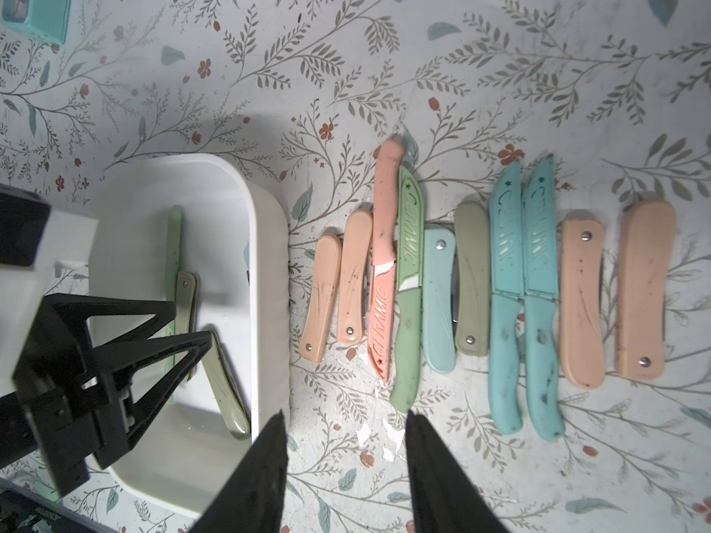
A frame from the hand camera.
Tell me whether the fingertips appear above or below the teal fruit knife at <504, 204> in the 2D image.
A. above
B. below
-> B. below
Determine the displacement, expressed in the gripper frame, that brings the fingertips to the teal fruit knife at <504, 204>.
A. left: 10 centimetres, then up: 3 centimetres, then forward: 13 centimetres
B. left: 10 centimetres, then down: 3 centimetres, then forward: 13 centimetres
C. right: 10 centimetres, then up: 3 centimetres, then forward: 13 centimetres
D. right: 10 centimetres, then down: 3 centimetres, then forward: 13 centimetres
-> C. right: 10 centimetres, then up: 3 centimetres, then forward: 13 centimetres
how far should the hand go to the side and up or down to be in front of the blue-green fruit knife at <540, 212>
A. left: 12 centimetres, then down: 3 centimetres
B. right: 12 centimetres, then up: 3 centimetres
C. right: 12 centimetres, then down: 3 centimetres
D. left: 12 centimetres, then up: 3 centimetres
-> B. right: 12 centimetres, then up: 3 centimetres
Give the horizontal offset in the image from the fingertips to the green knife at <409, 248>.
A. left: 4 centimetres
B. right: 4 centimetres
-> B. right: 4 centimetres
